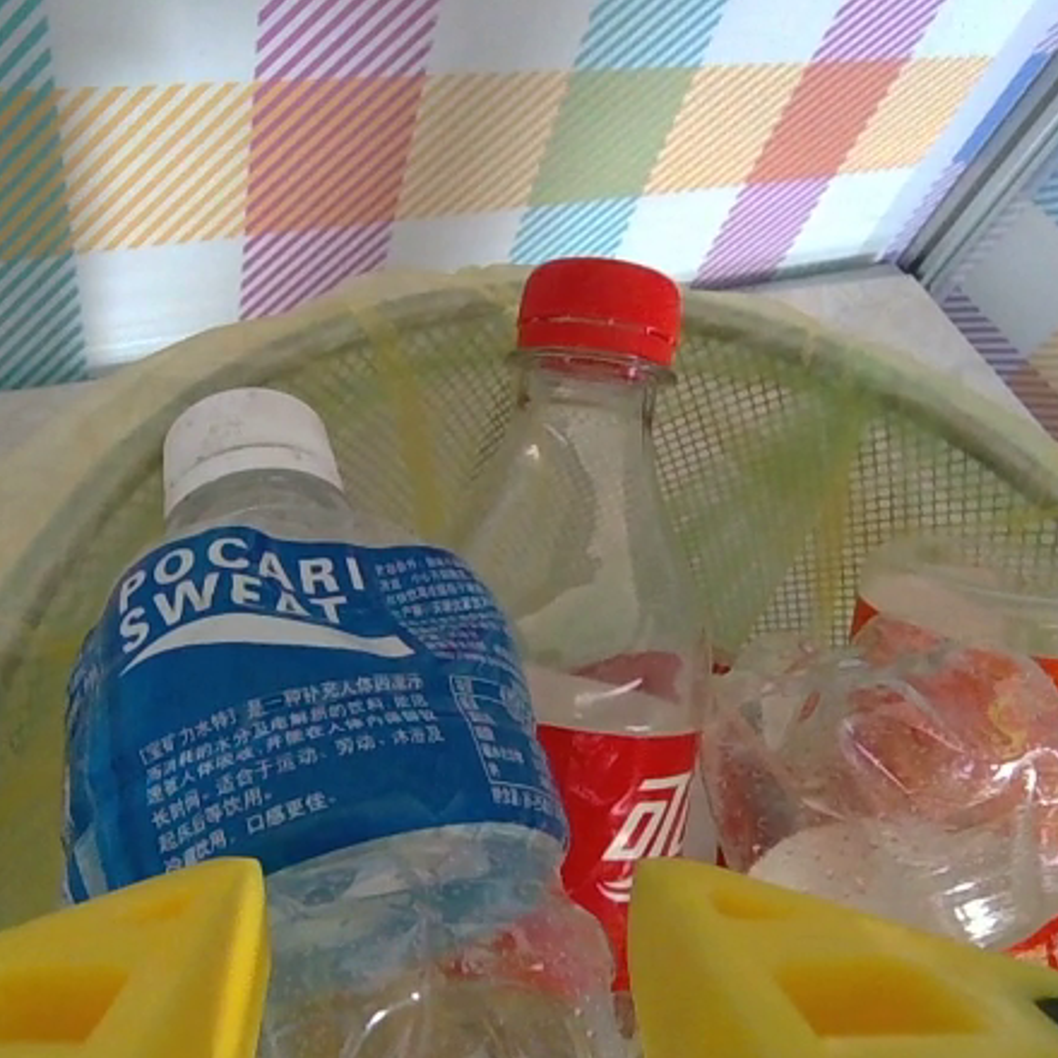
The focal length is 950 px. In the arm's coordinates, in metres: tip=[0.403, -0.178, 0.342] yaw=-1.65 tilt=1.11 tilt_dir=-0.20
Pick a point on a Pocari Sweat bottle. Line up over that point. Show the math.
Pocari Sweat bottle: at (301, 698)
Spot straight below the gripper: (433, 927)
Offset right in the image ≈ -0.016 m
Offset up in the image ≈ 0.025 m
Image right, in the arm's axes = (cos(yaw), sin(yaw)) = (cos(-1.65), sin(-1.65)) = (-0.079, -0.997)
Image up, in the arm's axes = (-sin(yaw), cos(yaw)) = (0.997, -0.079)
Move = offset right × image right + offset up × image up = -0.016 × (-0.079, -0.997) + 0.025 × (0.997, -0.079) = (0.026, 0.014) m
Target = tip + move = (0.403, -0.178) + (0.026, 0.014) = (0.429, -0.164) m
Length of the move = √(0.026² + 0.014²) = 0.030 m
Lined up before moving (within 0.02 m)? 0.030 ≥ 0.02, so no
